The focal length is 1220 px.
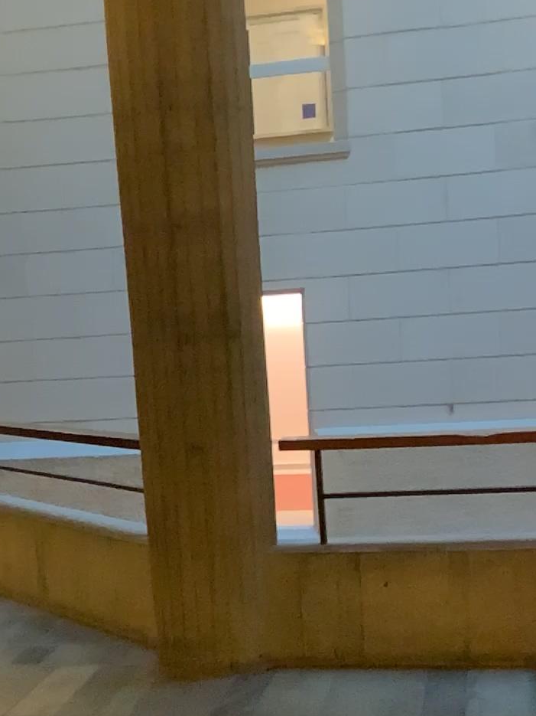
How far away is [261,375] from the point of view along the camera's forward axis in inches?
196

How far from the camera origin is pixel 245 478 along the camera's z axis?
4870mm

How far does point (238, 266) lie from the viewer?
4852 mm

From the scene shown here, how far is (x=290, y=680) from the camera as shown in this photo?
4747 mm

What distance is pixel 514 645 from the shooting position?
4.71 meters

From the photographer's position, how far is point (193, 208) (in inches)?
186

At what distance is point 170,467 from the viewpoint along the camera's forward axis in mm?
4771

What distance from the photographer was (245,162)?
194 inches
